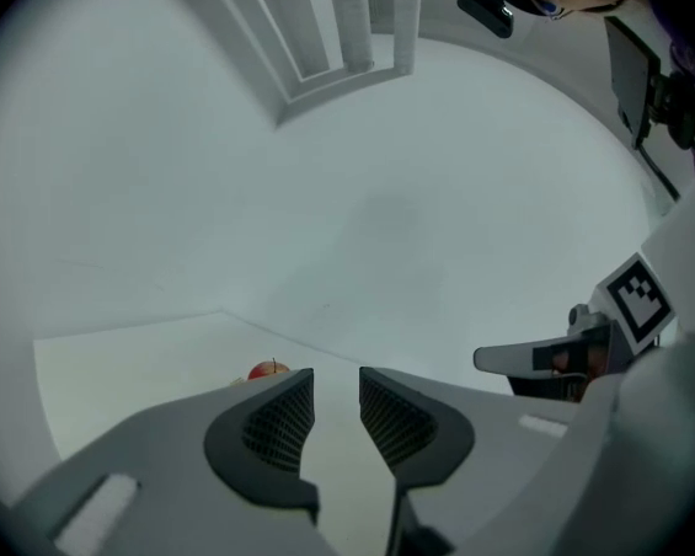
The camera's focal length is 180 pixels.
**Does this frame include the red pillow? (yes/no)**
No

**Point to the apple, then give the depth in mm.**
(x=267, y=368), 278 millimeters

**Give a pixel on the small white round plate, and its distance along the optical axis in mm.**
Not in this picture

